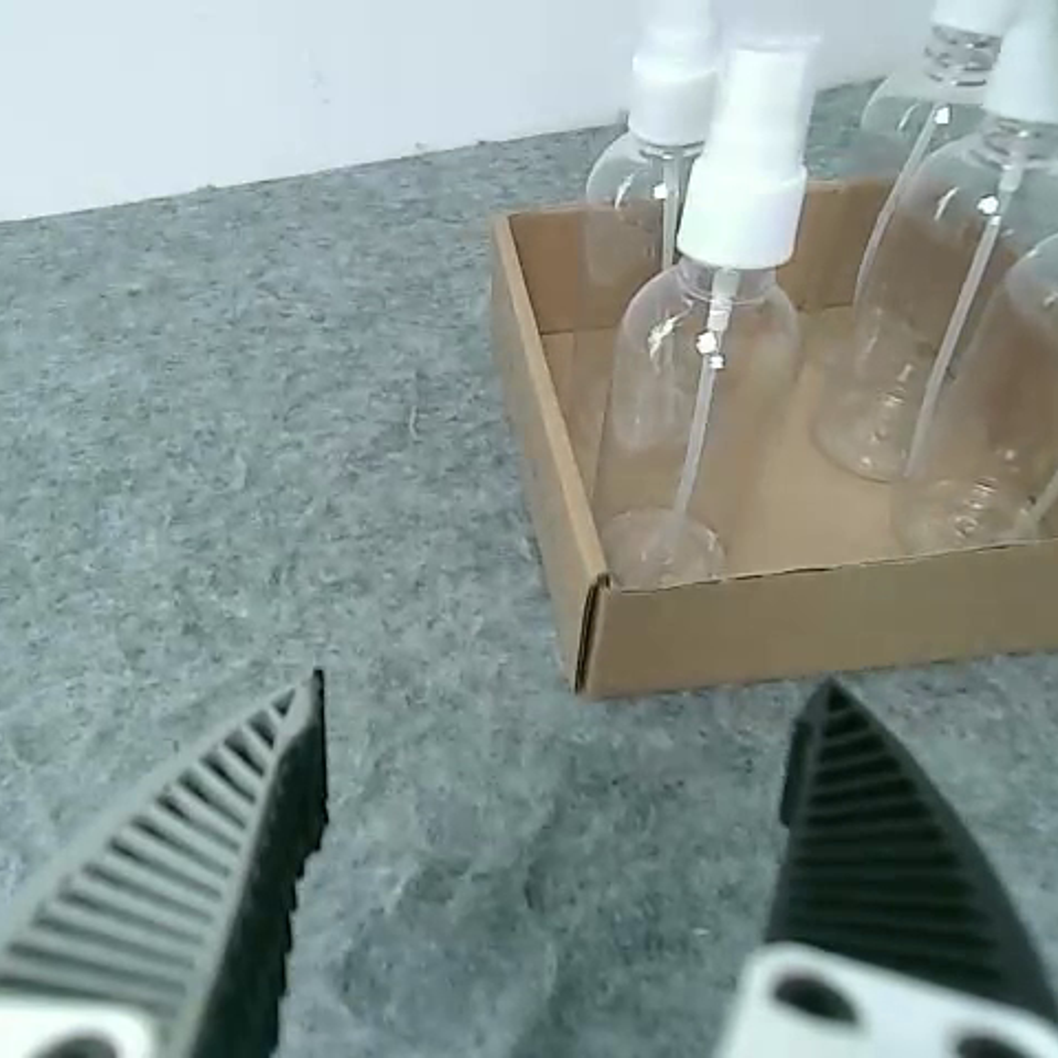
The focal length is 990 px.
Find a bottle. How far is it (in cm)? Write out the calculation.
Location: (708, 358)
Edges: (632, 299), (796, 326)
Apparent span = √((796 - 632)² + (326 - 299)²) = 166 px
Physical span ≈ 3.6 cm
Depth = focal length × physical span / apparent span = 990 × 3.6 / 166 = 21.5 cm
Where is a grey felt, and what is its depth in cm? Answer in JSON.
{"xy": [87, 474], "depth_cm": 30.6}
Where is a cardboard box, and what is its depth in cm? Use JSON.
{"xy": [821, 594], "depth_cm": 22.5}
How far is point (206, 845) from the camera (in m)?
0.094
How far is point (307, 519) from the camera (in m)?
0.288
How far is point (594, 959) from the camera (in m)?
0.207
